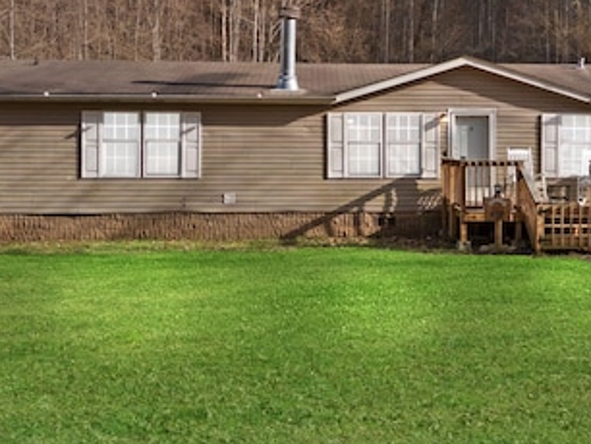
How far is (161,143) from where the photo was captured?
18.0m

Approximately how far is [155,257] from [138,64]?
18.9ft

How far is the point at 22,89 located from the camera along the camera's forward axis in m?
17.8

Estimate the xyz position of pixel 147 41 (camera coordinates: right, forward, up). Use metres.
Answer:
(-5.13, 37.41, 6.29)

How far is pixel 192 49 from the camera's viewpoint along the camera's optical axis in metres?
39.5

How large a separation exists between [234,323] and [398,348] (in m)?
1.85

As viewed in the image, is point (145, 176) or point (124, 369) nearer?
point (124, 369)

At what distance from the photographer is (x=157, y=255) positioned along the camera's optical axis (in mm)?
15755

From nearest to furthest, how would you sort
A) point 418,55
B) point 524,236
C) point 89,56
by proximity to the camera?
point 524,236 < point 89,56 < point 418,55

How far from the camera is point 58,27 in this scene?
116ft

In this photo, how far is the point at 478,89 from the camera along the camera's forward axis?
17.8 meters

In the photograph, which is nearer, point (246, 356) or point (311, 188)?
point (246, 356)

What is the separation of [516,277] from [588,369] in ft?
16.0

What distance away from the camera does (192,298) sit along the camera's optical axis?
11.3m

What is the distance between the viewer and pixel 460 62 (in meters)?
17.6

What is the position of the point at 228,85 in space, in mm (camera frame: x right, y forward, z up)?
(-1147, 18485, 2348)

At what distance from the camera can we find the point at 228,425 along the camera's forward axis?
21.9 ft

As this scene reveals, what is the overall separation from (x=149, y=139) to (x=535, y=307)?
9324mm

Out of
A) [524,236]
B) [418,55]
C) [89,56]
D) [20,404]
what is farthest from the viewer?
[418,55]

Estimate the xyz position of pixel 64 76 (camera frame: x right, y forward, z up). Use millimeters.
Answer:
(-4011, 18901, 2551)

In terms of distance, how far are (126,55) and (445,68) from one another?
21.2 meters

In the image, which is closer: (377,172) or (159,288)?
(159,288)

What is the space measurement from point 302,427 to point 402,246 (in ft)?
34.7
